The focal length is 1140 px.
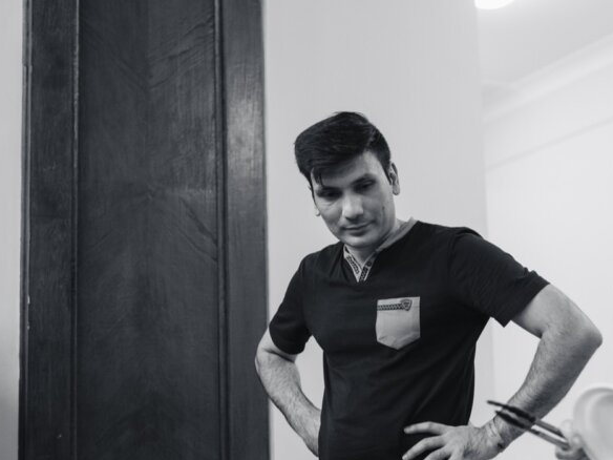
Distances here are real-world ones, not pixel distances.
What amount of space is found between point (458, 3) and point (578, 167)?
3533mm

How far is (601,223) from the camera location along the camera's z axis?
606cm

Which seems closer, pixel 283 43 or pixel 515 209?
pixel 283 43

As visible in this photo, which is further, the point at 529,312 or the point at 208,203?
the point at 208,203

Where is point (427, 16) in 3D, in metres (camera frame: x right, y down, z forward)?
(0.31, -0.55, 2.95)

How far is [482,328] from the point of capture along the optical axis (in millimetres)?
2240

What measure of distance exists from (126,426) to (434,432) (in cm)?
77

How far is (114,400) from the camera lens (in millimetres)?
2500

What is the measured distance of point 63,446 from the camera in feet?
7.94

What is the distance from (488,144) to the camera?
24.0ft

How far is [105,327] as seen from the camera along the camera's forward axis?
8.27ft

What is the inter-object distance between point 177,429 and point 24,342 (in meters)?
0.38

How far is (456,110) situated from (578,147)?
3.61m

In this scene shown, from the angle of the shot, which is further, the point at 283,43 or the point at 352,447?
the point at 283,43

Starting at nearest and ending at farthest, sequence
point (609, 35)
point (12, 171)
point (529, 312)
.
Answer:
1. point (529, 312)
2. point (12, 171)
3. point (609, 35)

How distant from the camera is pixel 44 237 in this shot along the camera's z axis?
246 cm

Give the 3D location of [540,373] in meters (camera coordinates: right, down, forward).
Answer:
(0.45, 0.27, 2.15)

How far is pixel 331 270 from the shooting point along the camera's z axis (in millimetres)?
2315

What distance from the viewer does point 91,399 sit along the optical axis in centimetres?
248

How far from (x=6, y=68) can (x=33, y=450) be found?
82 cm

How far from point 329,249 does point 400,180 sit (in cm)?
55

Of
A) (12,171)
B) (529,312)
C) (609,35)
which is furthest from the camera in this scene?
(609,35)

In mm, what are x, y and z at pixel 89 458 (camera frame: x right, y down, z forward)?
(-461, 488, 2459)
